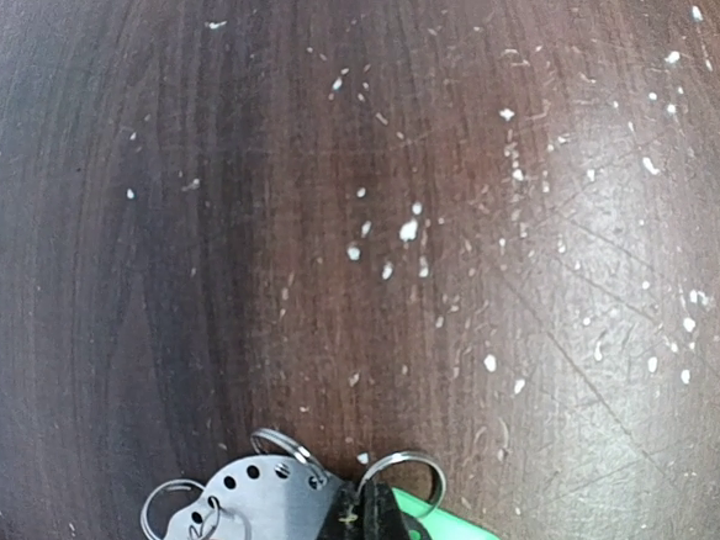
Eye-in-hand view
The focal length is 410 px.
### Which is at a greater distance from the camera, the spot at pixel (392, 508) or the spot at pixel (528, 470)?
The spot at pixel (528, 470)

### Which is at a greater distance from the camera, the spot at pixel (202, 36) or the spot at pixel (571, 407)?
The spot at pixel (202, 36)

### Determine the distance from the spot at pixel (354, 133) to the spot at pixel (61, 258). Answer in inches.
4.4 inches

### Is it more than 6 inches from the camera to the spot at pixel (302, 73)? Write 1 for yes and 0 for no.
0

